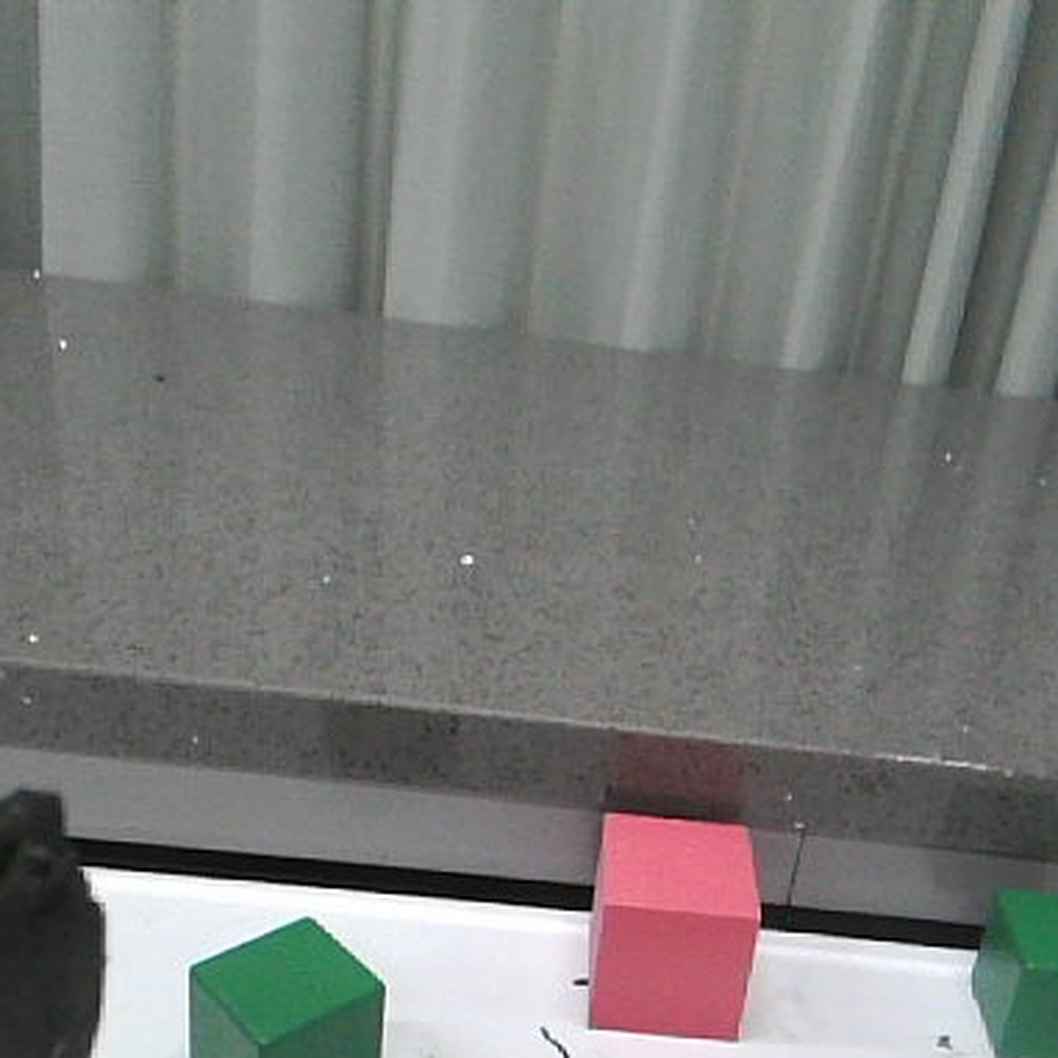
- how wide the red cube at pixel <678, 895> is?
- roughly 6.1 cm
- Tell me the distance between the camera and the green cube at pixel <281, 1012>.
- roughly 44.9 cm
